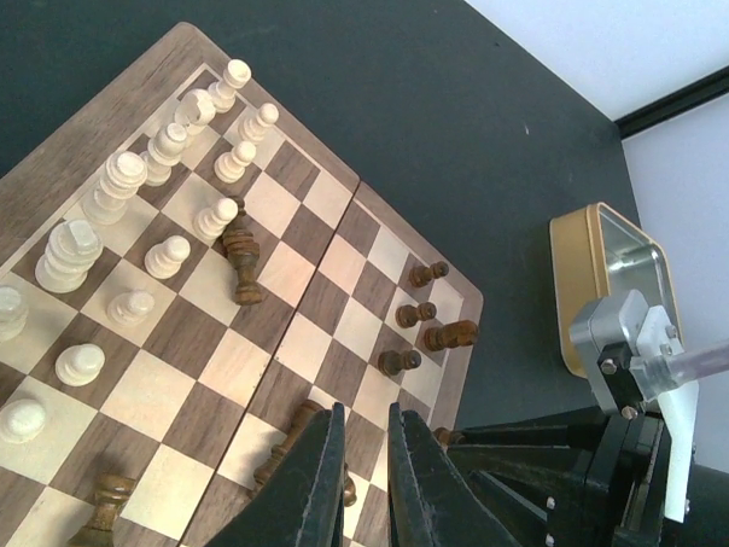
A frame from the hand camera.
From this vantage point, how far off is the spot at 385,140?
39.8cm.

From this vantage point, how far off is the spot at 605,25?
65.0cm.

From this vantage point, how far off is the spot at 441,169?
43.8cm.

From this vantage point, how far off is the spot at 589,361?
18.8cm.

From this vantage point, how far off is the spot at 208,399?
22.5cm.

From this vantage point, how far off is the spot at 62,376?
18.5cm.

